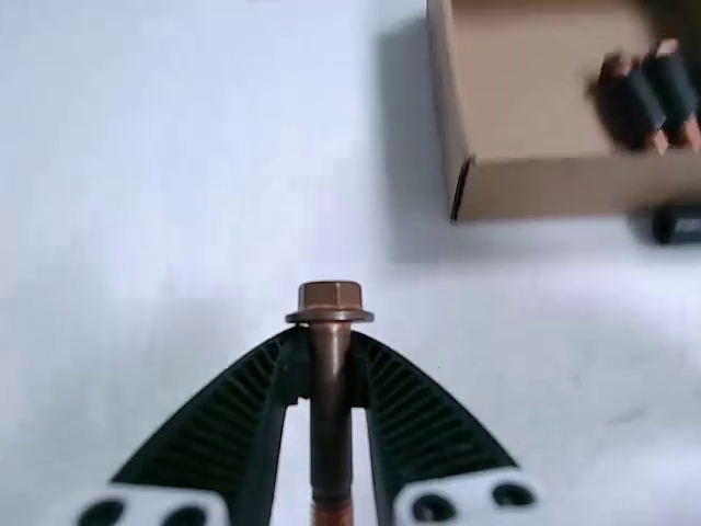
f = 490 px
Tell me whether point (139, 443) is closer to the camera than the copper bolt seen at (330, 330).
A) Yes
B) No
B
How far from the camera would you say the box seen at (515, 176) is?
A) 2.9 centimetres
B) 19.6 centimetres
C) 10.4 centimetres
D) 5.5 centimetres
B
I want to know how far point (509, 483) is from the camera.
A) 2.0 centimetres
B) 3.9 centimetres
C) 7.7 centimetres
C
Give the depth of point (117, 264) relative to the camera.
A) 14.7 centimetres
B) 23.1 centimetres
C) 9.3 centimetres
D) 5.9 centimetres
B
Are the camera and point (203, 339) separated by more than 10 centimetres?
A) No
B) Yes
B
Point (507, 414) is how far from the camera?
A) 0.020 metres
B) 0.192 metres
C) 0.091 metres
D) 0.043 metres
B
